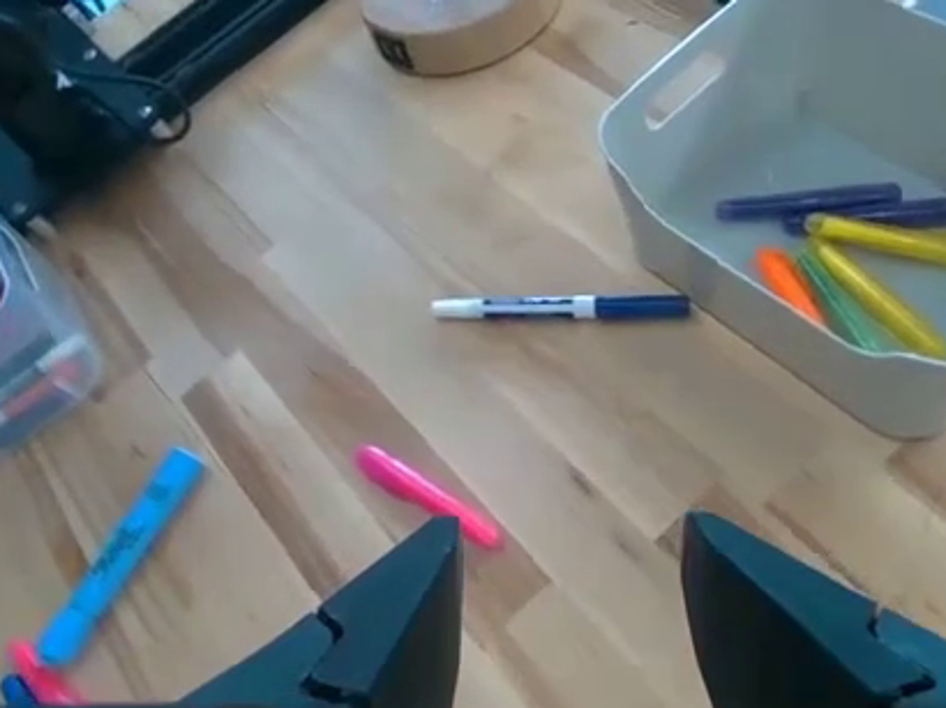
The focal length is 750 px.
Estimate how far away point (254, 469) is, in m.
0.40
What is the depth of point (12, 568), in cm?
40.6
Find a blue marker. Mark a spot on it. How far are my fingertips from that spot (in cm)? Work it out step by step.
Where the fingertips would meet: pixel (583, 543), depth ≈ 10.9 cm
Blue marker: pixel (181, 471), depth ≈ 39.2 cm
Ahead = object depth - fingertip depth = 39.2 - 10.9 = 28.3 cm
Right of the fingertips ≈ -18.4 cm
Down from the fingertips ≈ 1.1 cm
Distance = √(ahead² + right² + down²) = √(28.3² + (-18.4)² + 1.1²) = 33.8 cm
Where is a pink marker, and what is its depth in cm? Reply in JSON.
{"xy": [391, 473], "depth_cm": 36.5}
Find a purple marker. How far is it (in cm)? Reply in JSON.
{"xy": [822, 199], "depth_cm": 37.1}
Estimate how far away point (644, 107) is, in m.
0.35
